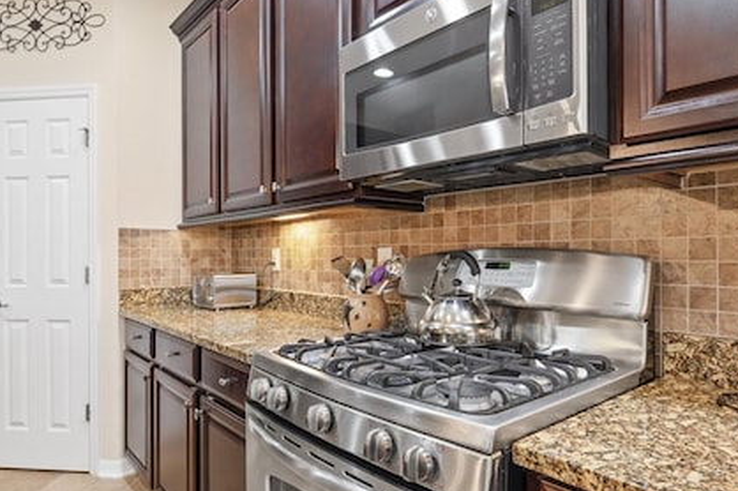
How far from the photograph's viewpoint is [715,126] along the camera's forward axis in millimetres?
943

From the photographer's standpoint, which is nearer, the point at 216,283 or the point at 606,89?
the point at 606,89

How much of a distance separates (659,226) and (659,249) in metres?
0.06

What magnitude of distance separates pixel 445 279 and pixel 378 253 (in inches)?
20.5

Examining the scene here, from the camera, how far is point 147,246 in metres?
3.02

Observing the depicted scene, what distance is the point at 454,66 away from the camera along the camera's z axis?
1331 mm

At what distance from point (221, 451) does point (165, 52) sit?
228 centimetres

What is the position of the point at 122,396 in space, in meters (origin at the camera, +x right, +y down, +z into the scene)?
(-1.32, 0.81, 2.90)

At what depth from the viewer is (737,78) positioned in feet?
2.98

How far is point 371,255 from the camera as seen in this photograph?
2183mm

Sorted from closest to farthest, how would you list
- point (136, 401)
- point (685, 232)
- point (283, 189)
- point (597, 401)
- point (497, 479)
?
point (497, 479) < point (597, 401) < point (685, 232) < point (283, 189) < point (136, 401)

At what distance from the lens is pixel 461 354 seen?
1.38 m

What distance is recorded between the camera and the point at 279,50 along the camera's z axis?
2.09 meters

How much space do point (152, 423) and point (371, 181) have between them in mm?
1607

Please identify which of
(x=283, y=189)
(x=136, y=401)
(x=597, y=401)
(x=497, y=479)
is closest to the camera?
(x=497, y=479)

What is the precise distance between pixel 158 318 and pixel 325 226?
876mm

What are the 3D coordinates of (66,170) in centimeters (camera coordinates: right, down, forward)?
(-162, -40, 291)

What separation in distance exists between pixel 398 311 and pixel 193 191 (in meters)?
1.48

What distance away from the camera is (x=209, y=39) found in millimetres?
2674

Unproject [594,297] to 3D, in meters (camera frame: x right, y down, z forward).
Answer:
(0.56, 0.13, 1.35)

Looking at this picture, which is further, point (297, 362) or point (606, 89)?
point (297, 362)

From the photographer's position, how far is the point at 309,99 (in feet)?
6.28

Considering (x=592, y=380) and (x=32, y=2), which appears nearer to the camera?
(x=592, y=380)
